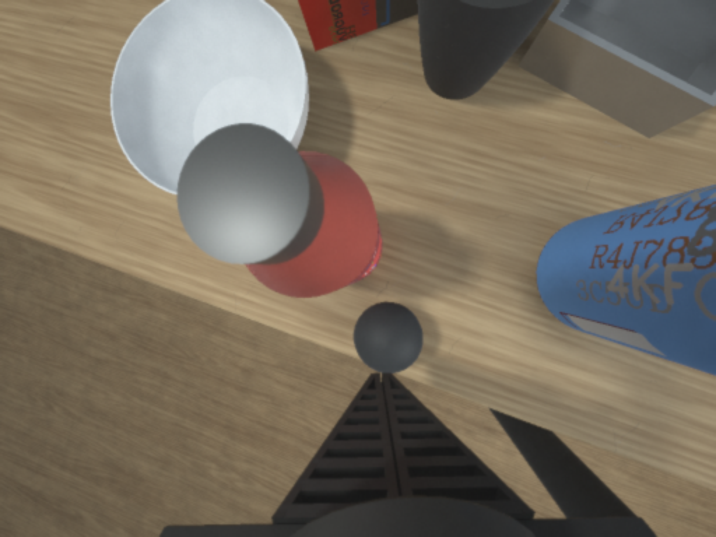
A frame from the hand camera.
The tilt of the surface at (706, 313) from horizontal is 90°.
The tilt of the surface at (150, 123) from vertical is 32°.
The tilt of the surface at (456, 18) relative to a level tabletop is 88°.
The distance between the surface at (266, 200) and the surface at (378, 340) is 4.2 in.
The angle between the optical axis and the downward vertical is 7°.
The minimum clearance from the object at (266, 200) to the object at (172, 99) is 1.0 in.
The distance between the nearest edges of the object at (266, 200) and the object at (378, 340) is 0.7 in.
